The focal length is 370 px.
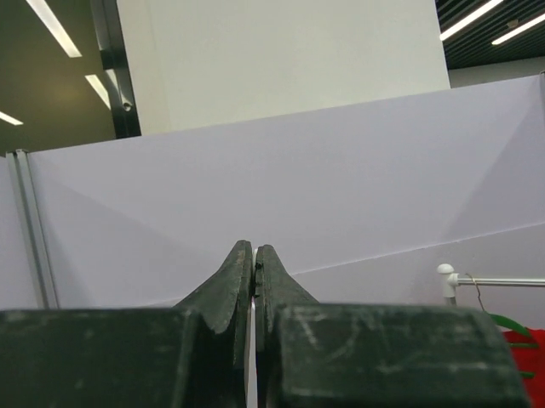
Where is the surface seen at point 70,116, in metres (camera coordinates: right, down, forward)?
(-1.786, -0.779, 3.161)

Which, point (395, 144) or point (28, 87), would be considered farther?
point (28, 87)

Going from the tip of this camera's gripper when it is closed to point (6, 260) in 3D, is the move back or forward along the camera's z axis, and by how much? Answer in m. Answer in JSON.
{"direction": "forward", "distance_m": 0.465}

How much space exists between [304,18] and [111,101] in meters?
0.495

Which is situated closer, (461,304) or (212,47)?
(461,304)

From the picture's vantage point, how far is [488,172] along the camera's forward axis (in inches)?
35.03

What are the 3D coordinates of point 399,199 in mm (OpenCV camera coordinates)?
(289, -11, 849)

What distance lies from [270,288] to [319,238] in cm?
73.0

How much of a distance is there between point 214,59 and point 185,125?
16.6cm

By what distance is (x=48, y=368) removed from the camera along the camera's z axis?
0.100ft

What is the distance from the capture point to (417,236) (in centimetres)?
86.0

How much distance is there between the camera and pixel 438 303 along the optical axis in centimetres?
87.1

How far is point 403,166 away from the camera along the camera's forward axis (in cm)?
84.9

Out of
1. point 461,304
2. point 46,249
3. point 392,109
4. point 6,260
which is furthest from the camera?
point 392,109

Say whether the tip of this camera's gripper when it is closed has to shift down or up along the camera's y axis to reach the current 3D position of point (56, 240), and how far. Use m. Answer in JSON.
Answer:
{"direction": "down", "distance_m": 0.054}

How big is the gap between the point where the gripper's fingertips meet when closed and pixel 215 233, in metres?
0.632

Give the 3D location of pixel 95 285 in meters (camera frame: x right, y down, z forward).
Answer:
(-0.355, 0.163, 0.720)

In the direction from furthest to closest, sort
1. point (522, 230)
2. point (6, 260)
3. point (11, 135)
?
point (11, 135), point (522, 230), point (6, 260)

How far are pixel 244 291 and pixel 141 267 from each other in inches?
27.68

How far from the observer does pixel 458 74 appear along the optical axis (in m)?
4.297

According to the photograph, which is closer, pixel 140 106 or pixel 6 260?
pixel 6 260

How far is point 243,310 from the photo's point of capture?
0.087 meters

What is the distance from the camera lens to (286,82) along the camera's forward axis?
2.890 ft

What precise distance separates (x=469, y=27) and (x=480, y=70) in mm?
997

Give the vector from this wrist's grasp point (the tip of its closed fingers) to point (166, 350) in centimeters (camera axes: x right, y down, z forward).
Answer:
(-0.1, -0.6, -11.7)

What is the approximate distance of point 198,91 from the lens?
0.838 metres

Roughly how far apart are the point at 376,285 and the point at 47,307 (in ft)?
2.254
